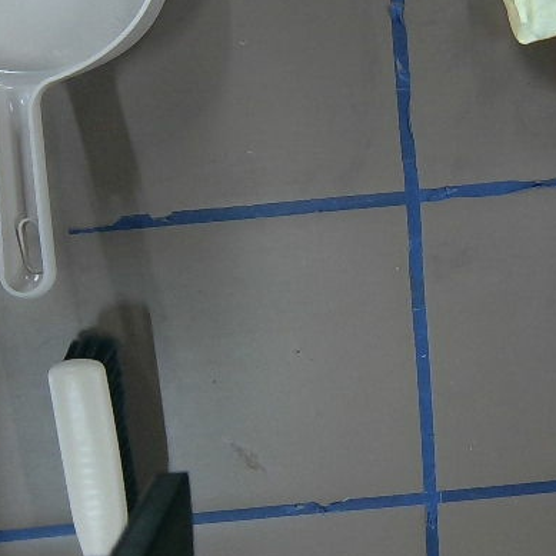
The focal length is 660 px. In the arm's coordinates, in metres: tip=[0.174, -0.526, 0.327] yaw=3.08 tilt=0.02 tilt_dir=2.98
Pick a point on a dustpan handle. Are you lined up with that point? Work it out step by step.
Dustpan handle: at (13, 107)
Spot straight below the gripper: (348, 272)
Offset right in the image ≈ -0.207 m
Offset up in the image ≈ 0.119 m
Image right, in the arm's axes = (cos(yaw), sin(yaw)) = (cos(3.08), sin(3.08)) = (-0.998, 0.062)
Image up, in the arm's axes = (-sin(yaw), cos(yaw)) = (-0.062, -0.998)
Move = offset right × image right + offset up × image up = -0.207 × (-0.998, 0.062) + 0.119 × (-0.062, -0.998) = (0.199, -0.132) m
Target = tip + move = (0.174, -0.526) + (0.199, -0.132) = (0.373, -0.658) m
Distance to move = √(0.199² + (-0.132)²) = 0.239 m
Lined up (within 0.02 m)? 0.239 ≥ 0.02, so no
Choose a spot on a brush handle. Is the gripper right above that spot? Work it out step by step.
Brush handle: at (80, 393)
Spot straight below the gripper: (348, 272)
Offset right in the image ≈ -0.182 m
Offset up in the image ≈ -0.070 m
Image right, in the arm's axes = (cos(yaw), sin(yaw)) = (cos(3.08), sin(3.08)) = (-0.998, 0.062)
Image up, in the arm's axes = (-sin(yaw), cos(yaw)) = (-0.062, -0.998)
Move = offset right × image right + offset up × image up = -0.182 × (-0.998, 0.062) + (-0.070) × (-0.062, -0.998) = (0.186, 0.059) m
Target = tip + move = (0.174, -0.526) + (0.186, 0.059) = (0.360, -0.467) m
Distance to move = √(0.186² + 0.059²) = 0.195 m
Lined up (within 0.02 m)? 0.195 ≥ 0.02, so no
